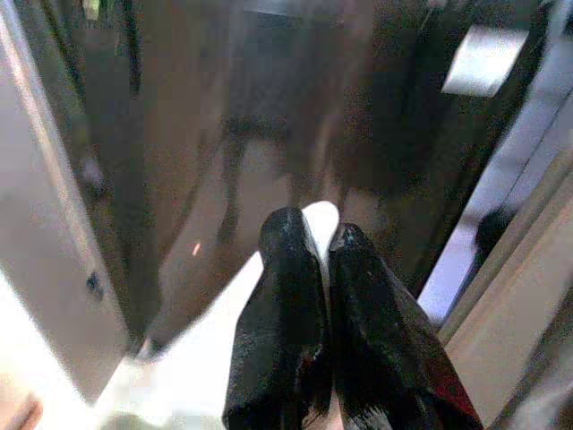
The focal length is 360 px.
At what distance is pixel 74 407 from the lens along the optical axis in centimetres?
70.7

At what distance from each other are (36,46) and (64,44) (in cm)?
2.9

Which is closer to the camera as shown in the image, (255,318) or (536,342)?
(255,318)

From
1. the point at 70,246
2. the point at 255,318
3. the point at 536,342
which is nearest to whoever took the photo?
the point at 255,318

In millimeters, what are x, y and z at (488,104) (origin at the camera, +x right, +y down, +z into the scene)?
(209, -110, 375)

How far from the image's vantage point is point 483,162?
16.19 inches

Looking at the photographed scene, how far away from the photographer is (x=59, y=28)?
1.386 feet

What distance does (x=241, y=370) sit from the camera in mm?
58

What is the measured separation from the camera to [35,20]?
40.6 centimetres

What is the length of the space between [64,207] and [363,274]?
0.561 m

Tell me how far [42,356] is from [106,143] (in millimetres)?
380

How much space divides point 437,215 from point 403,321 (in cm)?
43.9

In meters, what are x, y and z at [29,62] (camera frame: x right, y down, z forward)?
(-0.296, -0.170, 0.417)

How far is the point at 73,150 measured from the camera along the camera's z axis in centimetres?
49.7

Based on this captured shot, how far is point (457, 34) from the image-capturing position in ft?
1.131

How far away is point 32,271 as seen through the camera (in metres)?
0.503

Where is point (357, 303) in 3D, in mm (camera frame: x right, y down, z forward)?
(12, 16, 63)

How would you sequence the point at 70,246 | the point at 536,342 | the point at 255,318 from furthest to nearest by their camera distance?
the point at 70,246, the point at 536,342, the point at 255,318

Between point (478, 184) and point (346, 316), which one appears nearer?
point (346, 316)

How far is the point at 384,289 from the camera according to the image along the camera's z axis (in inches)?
2.59

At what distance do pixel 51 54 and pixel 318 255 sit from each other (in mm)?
492

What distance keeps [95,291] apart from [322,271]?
68.1 centimetres

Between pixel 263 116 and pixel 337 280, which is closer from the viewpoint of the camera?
pixel 337 280
